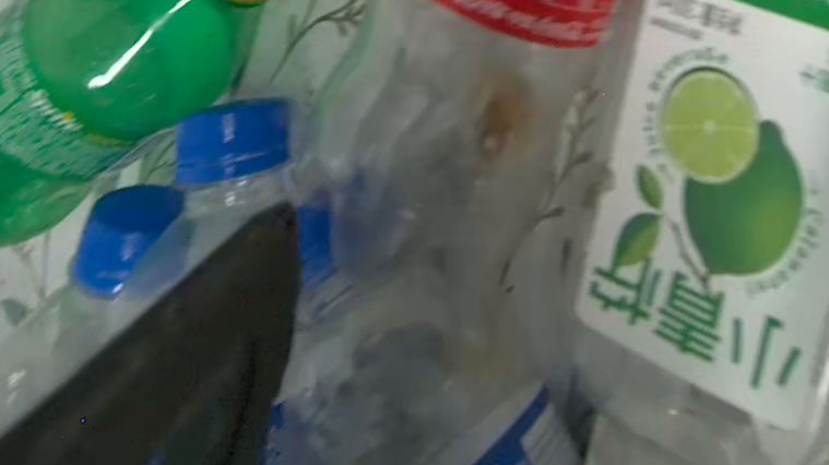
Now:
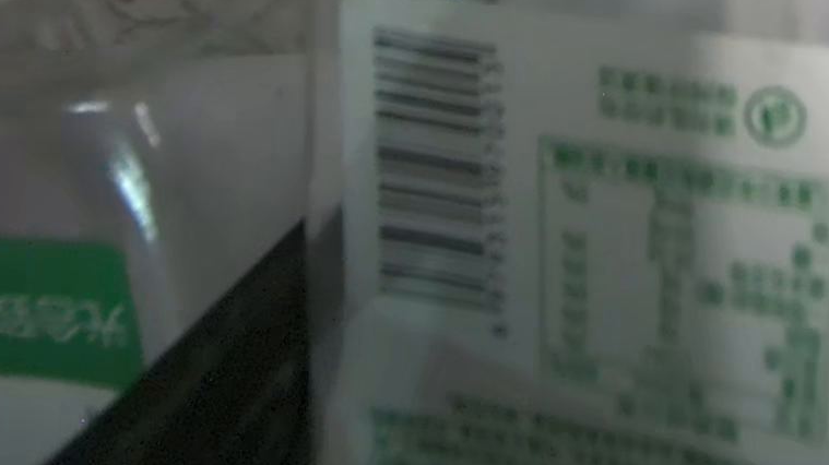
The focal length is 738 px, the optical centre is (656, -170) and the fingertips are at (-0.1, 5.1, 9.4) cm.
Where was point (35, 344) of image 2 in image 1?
[815, 3]
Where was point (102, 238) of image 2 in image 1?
out of view
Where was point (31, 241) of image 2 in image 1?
out of view
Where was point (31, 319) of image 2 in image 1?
out of view
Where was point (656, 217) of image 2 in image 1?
out of view
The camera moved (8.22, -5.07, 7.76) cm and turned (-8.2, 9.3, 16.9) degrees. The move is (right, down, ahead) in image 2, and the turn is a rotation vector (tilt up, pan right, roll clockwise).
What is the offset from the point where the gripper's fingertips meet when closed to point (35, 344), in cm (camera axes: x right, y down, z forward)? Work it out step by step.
Same point in image 1: (815, 3)
Lens distortion: small
Without the rotation = (815, 3) rotated by (8.2, -9.3, -16.9) degrees = (719, -141)
Disparity in x = 719 - 35 = 684 px
Pixels from centre = 719 - 656 = 63 px
Depth = (focal length · move right - pixels from centre · move ahead) / disparity = (738 · 8.22 - 63 · 7.76) / 684 = (6066.36 - 488.88) / 684 = 5577.48 / 684 = 8.2 cm
Right of the camera ≈ -6.9 cm
Down from the camera ≈ 5.3 cm
From the fingertips = (right, down, depth) - fingertips = (-6.9, 5.3, 8.2) - (-0.1, 5.1, 9.4) = (-6.8, 0.2, -1.2) cm
Is that point where the fingertips would close? no
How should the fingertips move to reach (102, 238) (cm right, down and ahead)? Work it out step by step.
Same point in image 1: out of view, so can't triangulate
Depth by eye ≈ 8.1 cm
Right of the camera ≈ -6.1 cm
Down from the camera ≈ 4.2 cm
From the fingertips = (right, down, depth) - fingertips = (-6.1, 4.2, 8.1) - (-0.1, 5.1, 9.4) = (-6.0, -0.9, -1.3) cm
Is that point where the fingertips would close? no
